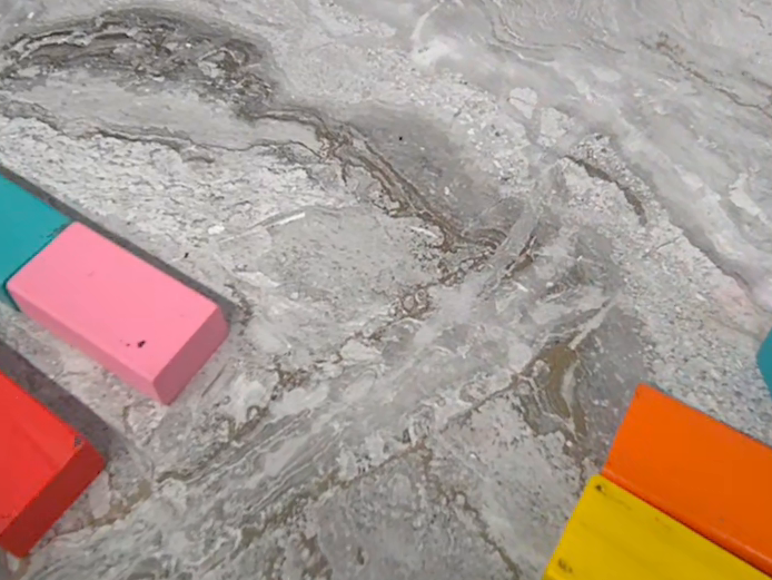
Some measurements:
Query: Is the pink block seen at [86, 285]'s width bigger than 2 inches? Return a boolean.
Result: false
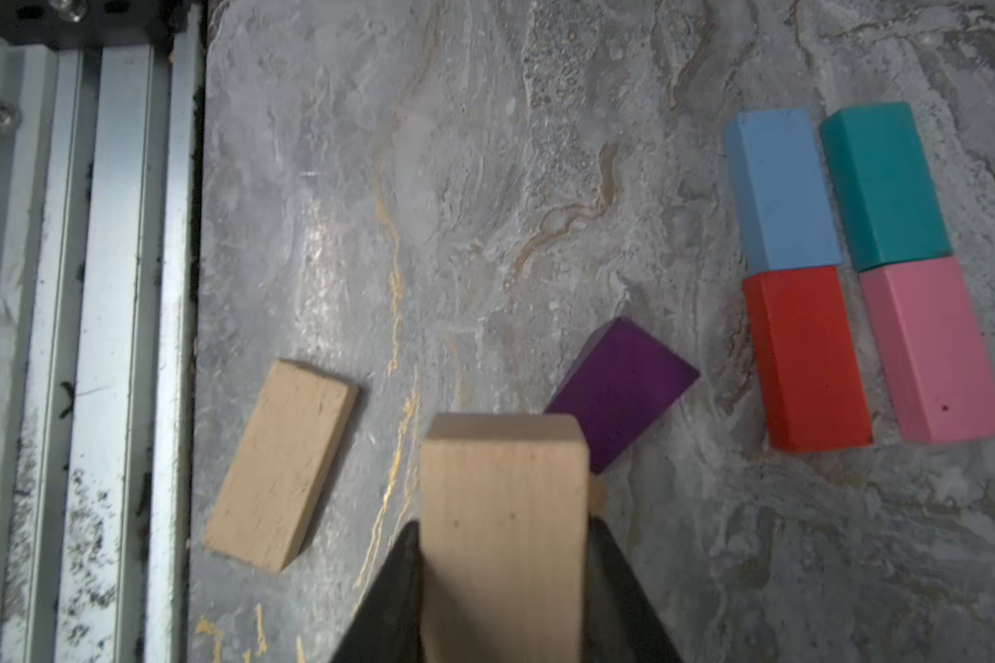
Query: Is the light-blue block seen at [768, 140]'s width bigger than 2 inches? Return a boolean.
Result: false
